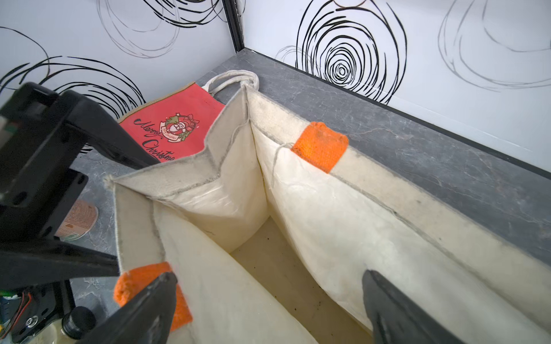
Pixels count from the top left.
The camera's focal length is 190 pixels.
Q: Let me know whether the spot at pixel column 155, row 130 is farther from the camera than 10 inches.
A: Yes.
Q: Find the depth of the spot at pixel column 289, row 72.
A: 59.4 centimeters.
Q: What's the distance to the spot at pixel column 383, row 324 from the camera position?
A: 8.3 centimeters.
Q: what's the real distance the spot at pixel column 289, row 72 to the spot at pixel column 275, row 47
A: 13.5 centimeters.
